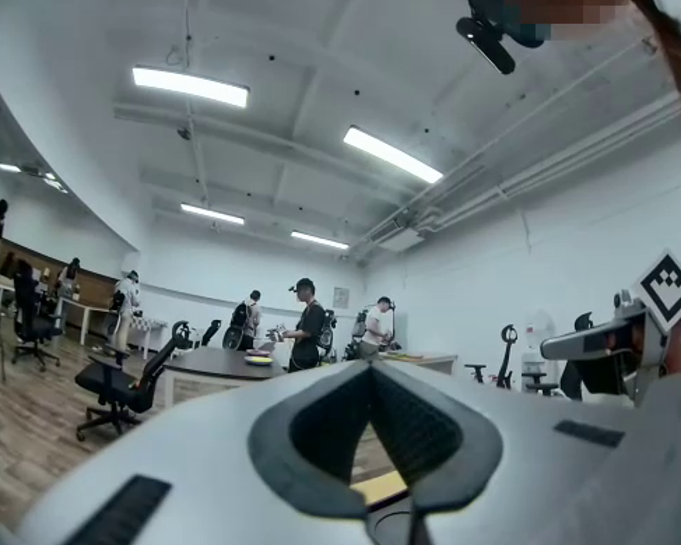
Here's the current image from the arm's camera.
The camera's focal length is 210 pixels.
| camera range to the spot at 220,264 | 4.5 m |
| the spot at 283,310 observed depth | 4.8 m |
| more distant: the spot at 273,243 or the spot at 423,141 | The spot at 273,243 |
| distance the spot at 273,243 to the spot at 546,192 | 5.3 m |
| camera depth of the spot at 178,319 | 3.9 m |
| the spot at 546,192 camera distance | 1.9 m |
